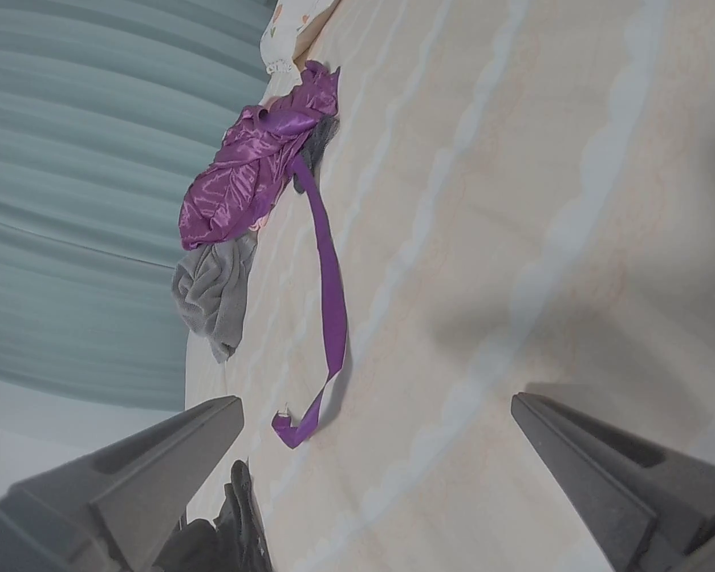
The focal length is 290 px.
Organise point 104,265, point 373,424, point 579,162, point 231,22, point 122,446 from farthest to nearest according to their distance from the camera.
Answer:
point 104,265 > point 231,22 > point 373,424 > point 579,162 > point 122,446

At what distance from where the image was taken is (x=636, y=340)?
6.5 cm

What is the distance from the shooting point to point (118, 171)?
1.226 meters

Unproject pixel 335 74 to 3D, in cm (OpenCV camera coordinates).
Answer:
(-2.9, -25.5, 30.5)

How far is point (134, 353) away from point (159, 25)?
6.978 feet

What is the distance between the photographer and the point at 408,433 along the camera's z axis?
0.444 ft

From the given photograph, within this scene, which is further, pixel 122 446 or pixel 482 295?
pixel 482 295

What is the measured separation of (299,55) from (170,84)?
1.118 meters

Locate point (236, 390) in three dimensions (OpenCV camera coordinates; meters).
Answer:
(-0.180, 0.159, 0.419)

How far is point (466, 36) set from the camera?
0.137 meters

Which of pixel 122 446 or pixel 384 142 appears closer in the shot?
pixel 122 446

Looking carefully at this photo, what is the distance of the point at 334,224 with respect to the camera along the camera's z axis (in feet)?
0.789

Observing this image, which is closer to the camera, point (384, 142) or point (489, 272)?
point (489, 272)

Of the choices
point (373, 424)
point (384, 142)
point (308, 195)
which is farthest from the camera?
point (308, 195)

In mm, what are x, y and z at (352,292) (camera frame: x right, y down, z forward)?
(-3, 5, 200)

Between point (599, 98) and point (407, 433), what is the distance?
16.6 centimetres

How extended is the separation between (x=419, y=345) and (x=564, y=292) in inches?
2.83

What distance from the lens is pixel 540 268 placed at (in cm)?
9.5

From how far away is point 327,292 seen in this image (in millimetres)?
220

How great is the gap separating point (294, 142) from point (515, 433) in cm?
36.9

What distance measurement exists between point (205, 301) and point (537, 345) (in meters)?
0.454

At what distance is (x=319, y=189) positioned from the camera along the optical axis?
28.4 cm

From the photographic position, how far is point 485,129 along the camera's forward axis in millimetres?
122
